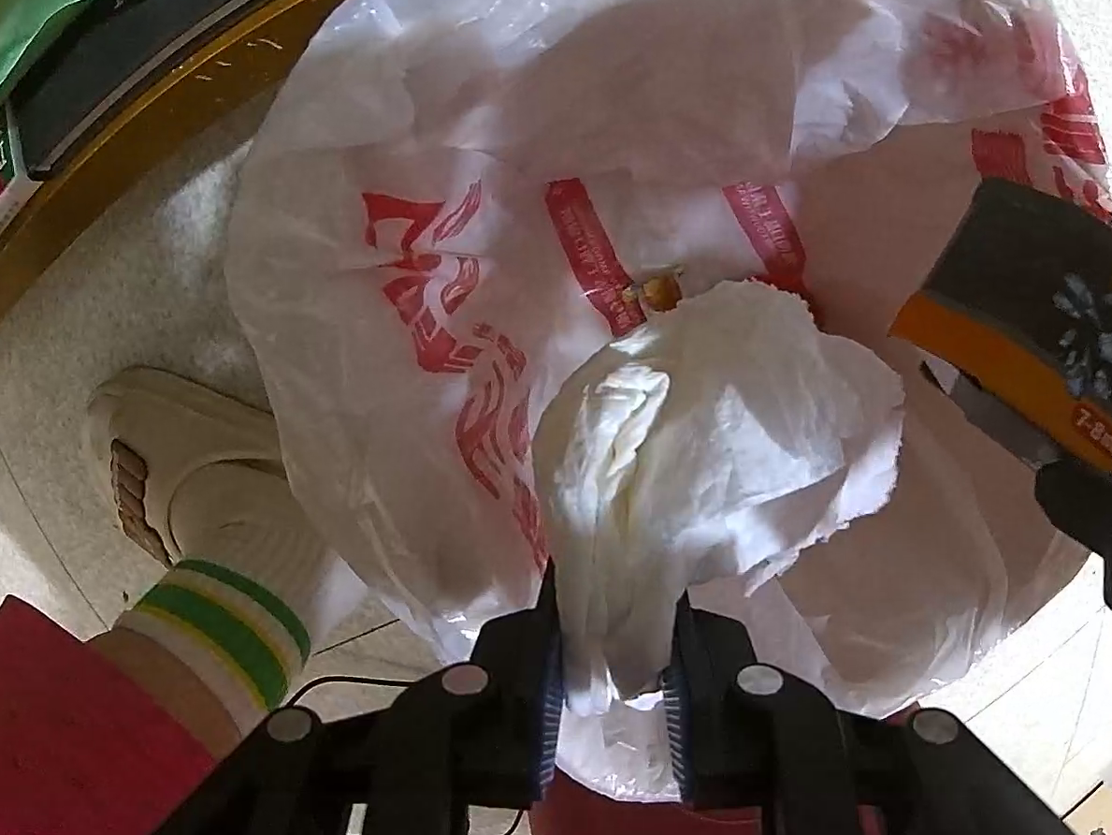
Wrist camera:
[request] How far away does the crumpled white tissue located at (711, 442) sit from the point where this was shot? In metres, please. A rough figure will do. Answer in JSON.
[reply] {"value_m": 0.09}
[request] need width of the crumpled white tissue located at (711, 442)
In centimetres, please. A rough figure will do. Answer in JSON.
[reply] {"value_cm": 5}
